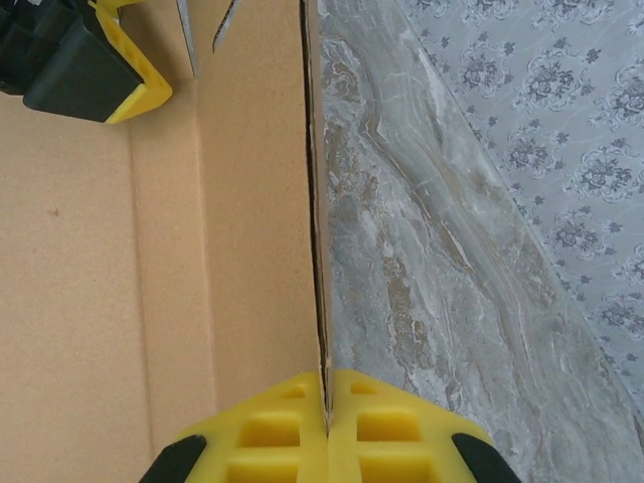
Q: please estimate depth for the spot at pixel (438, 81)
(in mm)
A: That's 494 mm.
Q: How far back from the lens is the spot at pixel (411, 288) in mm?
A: That's 416 mm.
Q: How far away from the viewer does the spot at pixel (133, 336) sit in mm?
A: Estimated at 162 mm.
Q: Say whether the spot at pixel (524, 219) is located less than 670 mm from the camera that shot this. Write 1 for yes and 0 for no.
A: 1
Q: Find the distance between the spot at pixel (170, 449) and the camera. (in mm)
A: I'd say 61 mm.
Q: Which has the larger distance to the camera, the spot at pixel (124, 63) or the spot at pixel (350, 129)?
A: The spot at pixel (350, 129) is more distant.
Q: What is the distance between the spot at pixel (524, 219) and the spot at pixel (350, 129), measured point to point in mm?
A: They're about 255 mm apart.
